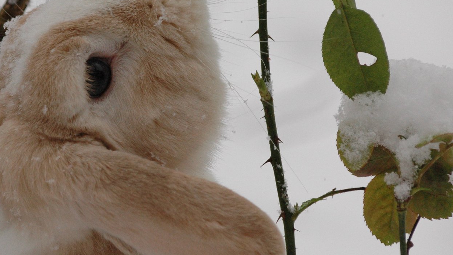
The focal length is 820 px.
1. How wide is the green leaf at (346, 50) where the fingers would close on it? A rough figure will do. Spell it out.
one inch
2. How long is the yellow-green leaf at (381, 210) please? A rough figure will do. Spell it out.
one inch
